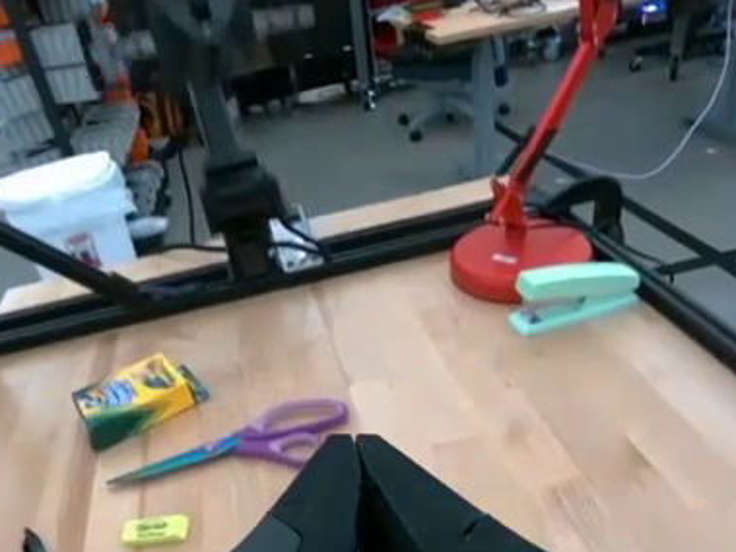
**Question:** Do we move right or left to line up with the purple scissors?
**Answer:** Left.

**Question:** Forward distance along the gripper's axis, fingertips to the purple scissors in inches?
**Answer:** 15.1 inches.

